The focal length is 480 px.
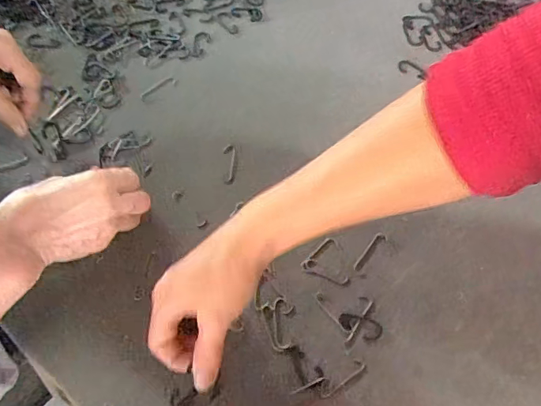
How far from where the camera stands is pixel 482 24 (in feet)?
1.891

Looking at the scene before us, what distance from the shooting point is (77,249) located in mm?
361

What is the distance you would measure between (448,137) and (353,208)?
69 mm

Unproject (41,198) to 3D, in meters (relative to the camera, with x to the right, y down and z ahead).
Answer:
(-0.161, -0.003, 0.339)

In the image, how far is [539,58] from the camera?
0.240m

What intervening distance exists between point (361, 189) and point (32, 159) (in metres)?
0.329

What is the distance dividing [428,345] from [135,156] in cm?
31.6

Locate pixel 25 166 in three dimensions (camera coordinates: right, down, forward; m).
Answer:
(-0.232, -0.035, 0.459)

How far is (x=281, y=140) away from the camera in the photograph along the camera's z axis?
49.9 cm

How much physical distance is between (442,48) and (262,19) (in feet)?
0.698

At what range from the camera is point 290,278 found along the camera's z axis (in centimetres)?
42.0

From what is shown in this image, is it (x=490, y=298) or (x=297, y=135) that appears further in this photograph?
(x=297, y=135)

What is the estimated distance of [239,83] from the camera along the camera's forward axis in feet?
1.715

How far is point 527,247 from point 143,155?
0.370 metres

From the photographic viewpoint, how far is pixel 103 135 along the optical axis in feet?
1.583

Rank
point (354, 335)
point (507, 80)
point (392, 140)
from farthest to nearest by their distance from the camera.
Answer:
point (354, 335) > point (392, 140) > point (507, 80)

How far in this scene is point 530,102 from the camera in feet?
0.812

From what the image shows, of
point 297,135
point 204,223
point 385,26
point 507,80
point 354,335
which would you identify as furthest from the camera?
point 385,26

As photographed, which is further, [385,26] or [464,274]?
[385,26]

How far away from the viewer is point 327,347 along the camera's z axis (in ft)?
1.300

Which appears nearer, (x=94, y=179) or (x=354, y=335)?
(x=94, y=179)

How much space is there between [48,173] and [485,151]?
38.3 centimetres

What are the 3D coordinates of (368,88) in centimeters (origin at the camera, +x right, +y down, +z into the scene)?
(10.9, -12.8, 53.7)
